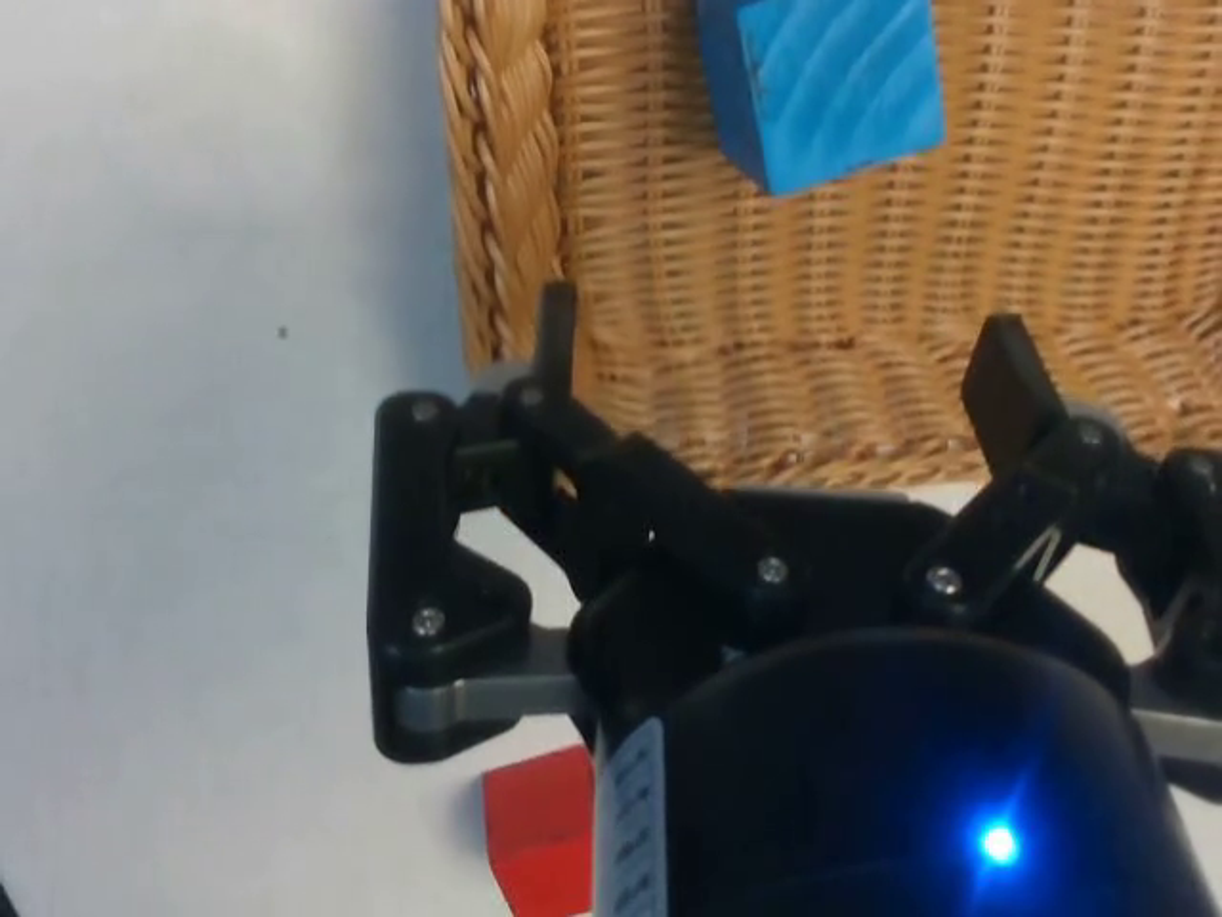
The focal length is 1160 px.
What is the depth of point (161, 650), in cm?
45.0
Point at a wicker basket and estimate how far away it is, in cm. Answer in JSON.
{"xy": [503, 190], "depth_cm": 30.7}
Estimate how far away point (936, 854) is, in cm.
10.2
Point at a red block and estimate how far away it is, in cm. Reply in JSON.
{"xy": [545, 822], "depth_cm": 48.3}
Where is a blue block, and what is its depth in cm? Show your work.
Location: (823, 86)
Endpoints: (711, 98), (942, 98)
Span in pixels = 942 - 711 = 231 px
Real span ≈ 6.3 cm
Distance from the camera = focal length × real span / span in pixels = 1160 × 6.3 / 231 = 31.6 cm
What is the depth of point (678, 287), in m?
0.38
